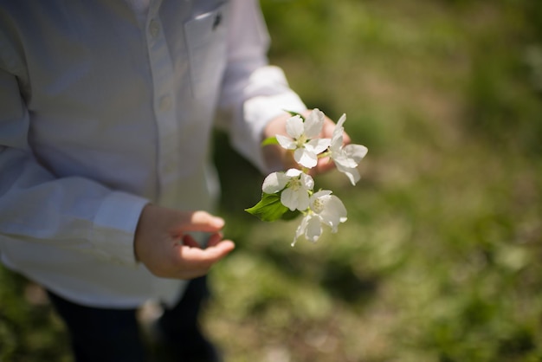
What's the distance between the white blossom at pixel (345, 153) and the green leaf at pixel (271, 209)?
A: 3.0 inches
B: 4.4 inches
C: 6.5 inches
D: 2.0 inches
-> A: 3.0 inches
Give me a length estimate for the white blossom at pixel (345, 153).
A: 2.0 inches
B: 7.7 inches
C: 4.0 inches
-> A: 2.0 inches
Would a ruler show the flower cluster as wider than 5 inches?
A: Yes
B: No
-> B: No
